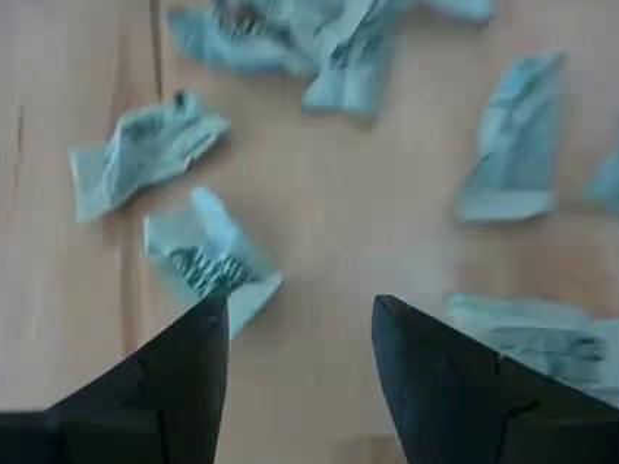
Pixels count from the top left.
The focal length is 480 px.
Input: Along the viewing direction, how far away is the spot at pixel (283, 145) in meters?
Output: 0.156 metres
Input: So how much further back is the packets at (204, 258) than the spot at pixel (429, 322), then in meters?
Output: 0.051 metres
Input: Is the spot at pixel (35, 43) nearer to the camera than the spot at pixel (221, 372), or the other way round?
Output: the spot at pixel (221, 372)
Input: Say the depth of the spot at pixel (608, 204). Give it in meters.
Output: 0.145 metres
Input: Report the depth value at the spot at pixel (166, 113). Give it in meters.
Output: 0.156 metres
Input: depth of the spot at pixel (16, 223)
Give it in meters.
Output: 0.156 metres
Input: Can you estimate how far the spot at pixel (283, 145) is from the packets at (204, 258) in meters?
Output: 0.045 metres
